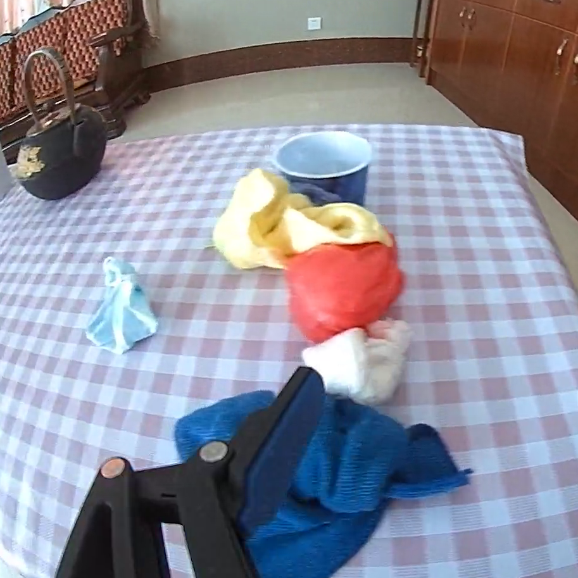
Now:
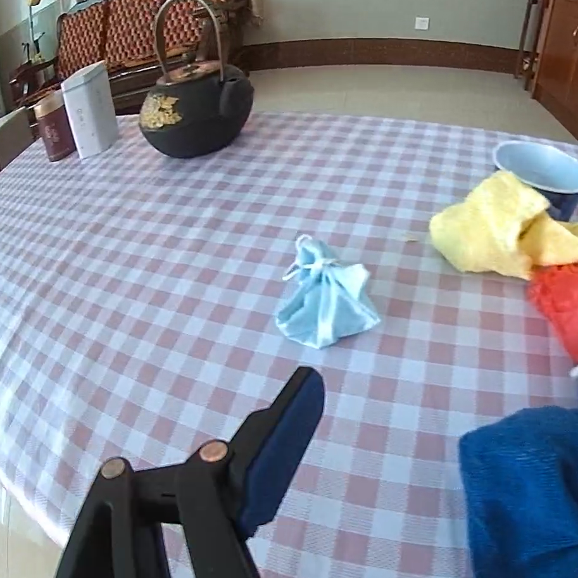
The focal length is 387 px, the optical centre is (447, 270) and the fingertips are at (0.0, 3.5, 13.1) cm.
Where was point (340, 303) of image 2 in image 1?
[126, 313]
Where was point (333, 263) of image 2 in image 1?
[127, 278]
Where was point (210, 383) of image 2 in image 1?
[55, 392]
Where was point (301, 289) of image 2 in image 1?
[104, 305]
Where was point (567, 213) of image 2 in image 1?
[348, 195]
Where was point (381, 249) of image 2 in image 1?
[182, 259]
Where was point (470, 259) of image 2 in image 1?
[235, 257]
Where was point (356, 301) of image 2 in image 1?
[137, 309]
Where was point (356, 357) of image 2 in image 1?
[147, 358]
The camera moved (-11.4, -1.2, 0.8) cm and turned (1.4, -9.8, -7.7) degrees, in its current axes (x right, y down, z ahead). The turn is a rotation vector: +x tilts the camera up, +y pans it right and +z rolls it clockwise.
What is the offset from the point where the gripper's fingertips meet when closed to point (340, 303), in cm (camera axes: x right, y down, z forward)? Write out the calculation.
In image 1: (126, 313)
Lens distortion: too large to triangulate
Depth ≈ 20.7 cm
Right of the camera ≈ -5.9 cm
Down from the camera ≈ 1.9 cm
Offset = (right, down, depth) - fingertips = (-5.9, 1.9, 20.7) - (0.0, 3.5, 13.1) = (-5.9, -1.6, 7.6) cm
Between the fingers? no
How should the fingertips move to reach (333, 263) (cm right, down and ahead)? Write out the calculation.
In image 1: (127, 278)
Lens distortion: too large to triangulate
Depth ≈ 22.9 cm
Right of the camera ≈ -7.0 cm
Down from the camera ≈ -0.4 cm
Offset = (right, down, depth) - fingertips = (-7.0, -0.4, 22.9) - (0.0, 3.5, 13.1) = (-7.0, -3.9, 9.8) cm
Between the fingers? no
